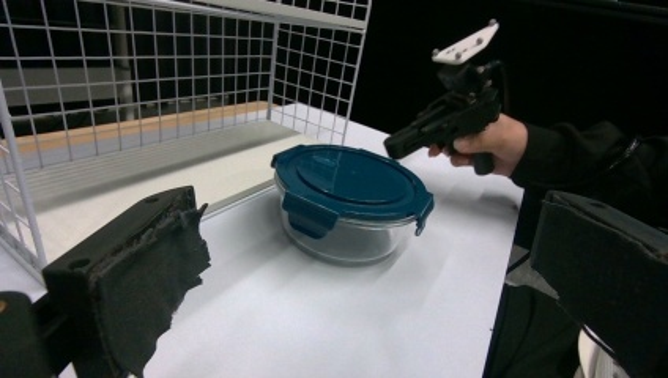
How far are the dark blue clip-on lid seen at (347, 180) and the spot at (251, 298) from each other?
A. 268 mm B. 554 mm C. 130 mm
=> C. 130 mm
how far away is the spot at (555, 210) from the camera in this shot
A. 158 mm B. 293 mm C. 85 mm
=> C. 85 mm
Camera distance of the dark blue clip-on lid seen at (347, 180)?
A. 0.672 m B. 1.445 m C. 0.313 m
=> C. 0.313 m
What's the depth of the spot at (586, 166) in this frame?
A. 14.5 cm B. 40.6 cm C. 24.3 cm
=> B. 40.6 cm
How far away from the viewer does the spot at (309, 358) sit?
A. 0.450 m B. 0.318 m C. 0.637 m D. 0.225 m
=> D. 0.225 m
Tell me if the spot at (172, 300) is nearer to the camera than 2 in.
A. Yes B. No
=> B. No
